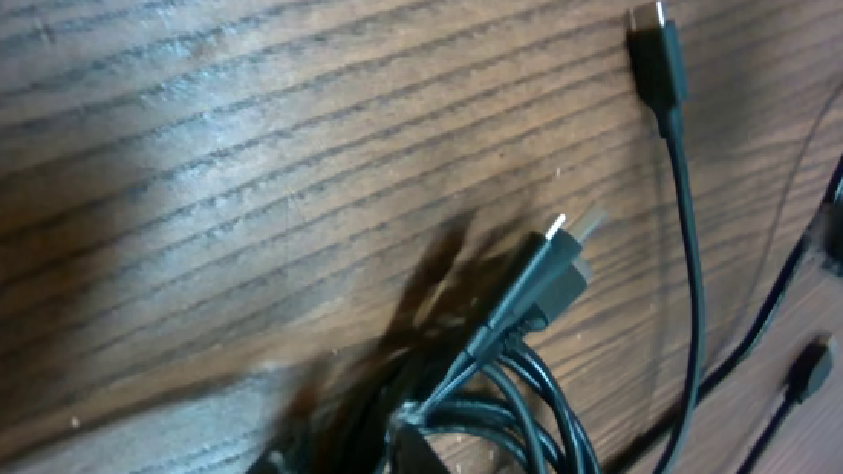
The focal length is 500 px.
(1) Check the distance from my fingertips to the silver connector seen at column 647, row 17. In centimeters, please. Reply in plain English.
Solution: I'd put it at 15.0 centimetres.
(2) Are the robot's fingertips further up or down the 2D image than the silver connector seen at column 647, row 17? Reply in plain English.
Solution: The robot's fingertips are further down in the 2D image.
